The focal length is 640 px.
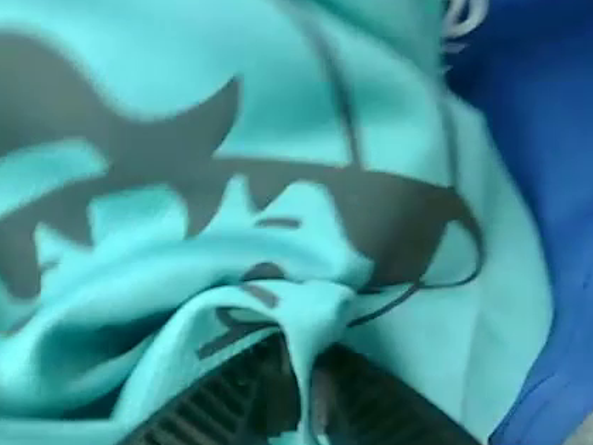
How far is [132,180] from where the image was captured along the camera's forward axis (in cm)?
11.6

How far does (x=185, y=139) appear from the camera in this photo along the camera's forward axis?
11.5 centimetres

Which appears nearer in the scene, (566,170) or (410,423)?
(410,423)

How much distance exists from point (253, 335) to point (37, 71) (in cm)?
6.1

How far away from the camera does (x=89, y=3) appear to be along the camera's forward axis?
10.1 centimetres

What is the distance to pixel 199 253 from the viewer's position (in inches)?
4.56

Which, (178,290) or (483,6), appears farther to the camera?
(483,6)

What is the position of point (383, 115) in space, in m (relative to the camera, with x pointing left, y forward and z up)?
(-0.015, 0.107, 0.018)

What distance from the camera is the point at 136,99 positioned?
11.0 centimetres

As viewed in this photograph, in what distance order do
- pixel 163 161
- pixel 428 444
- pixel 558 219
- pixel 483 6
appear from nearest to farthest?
pixel 428 444
pixel 163 161
pixel 483 6
pixel 558 219

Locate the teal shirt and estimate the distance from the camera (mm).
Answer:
(167, 113), 112 mm

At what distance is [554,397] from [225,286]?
0.119 m

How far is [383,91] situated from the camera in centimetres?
10.6

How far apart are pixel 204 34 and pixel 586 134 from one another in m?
0.109

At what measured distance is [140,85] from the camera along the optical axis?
0.108 metres

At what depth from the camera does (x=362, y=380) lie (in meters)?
0.115

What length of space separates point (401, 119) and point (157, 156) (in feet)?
0.143

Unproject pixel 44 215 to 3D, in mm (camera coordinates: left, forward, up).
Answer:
(44, 114, 1)
